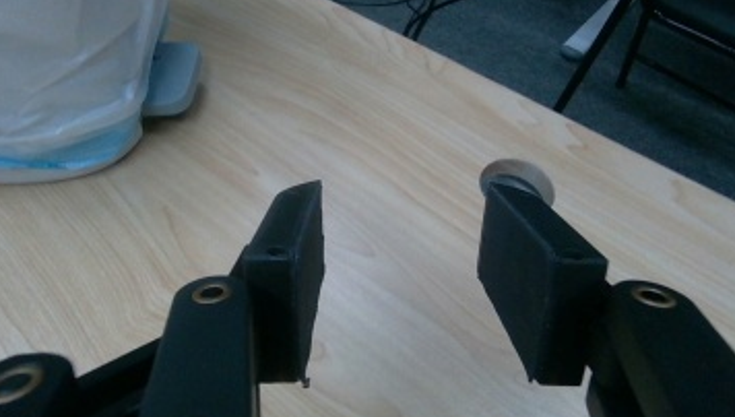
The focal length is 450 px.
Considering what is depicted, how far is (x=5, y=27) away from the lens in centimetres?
19.1

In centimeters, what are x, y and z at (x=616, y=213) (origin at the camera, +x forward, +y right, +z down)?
(29.4, 16.2, 0.3)

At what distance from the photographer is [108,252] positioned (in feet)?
0.867

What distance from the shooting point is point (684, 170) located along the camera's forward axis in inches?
43.87

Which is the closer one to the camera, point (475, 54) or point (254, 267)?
point (254, 267)

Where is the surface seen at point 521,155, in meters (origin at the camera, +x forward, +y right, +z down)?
(0.320, 0.109, -0.038)

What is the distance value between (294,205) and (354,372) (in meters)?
0.162

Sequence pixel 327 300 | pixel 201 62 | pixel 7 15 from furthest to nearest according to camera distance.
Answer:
pixel 201 62 > pixel 327 300 > pixel 7 15

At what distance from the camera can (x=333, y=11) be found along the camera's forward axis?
416 mm

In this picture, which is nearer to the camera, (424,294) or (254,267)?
(254,267)

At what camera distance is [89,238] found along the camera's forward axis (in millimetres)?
269

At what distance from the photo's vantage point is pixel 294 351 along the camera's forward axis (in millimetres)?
78

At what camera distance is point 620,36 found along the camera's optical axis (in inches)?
56.08

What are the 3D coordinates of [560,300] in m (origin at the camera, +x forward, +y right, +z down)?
(0.074, 0.031, 0.015)

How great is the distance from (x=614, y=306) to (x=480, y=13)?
5.219ft

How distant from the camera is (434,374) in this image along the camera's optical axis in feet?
0.762

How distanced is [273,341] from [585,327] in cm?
5.2

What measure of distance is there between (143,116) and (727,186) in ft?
4.206

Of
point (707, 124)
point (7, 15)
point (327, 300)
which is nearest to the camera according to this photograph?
point (7, 15)

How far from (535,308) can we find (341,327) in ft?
0.585

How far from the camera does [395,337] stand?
0.242 meters

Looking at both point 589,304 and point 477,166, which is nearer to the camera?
point 589,304

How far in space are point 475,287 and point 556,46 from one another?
1357 mm
